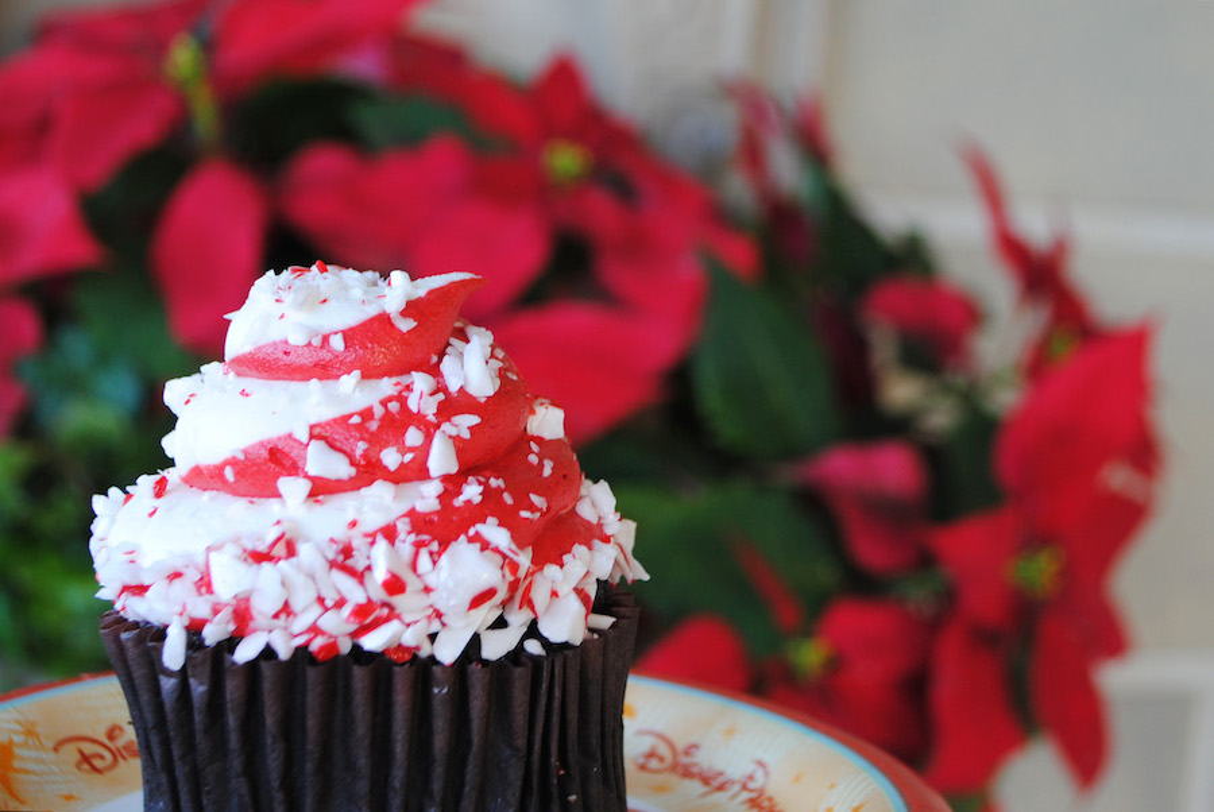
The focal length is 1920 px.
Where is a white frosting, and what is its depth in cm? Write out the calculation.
Pixel: (352, 530)
Edges: (93, 498), (631, 534)
Size in pixels = sqrt((631 - 93)**2 + (534 - 498)**2) = 539 px
Actual size ~ 7.5 cm
Depth = focal length * actual size / size in pixels = 1920 * 7.5 / 539 = 26.7 cm
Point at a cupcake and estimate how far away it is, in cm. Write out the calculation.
Pixel: (368, 571)
Edges: (231, 316), (498, 805)
Size in pixels = sqrt((498 - 231)**2 + (805 - 316)**2) = 557 px
Actual size ~ 7.8 cm
Depth = focal length * actual size / size in pixels = 1920 * 7.8 / 557 = 26.9 cm
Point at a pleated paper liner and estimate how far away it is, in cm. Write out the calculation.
Pixel: (381, 725)
Edges: (134, 720), (619, 729)
Size in pixels = sqrt((619 - 134)**2 + (729 - 720)**2) = 485 px
Actual size ~ 6.8 cm
Depth = focal length * actual size / size in pixels = 1920 * 6.8 / 485 = 26.9 cm
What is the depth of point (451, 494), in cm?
26.5
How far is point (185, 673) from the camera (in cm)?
26.4
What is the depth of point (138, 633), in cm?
26.6
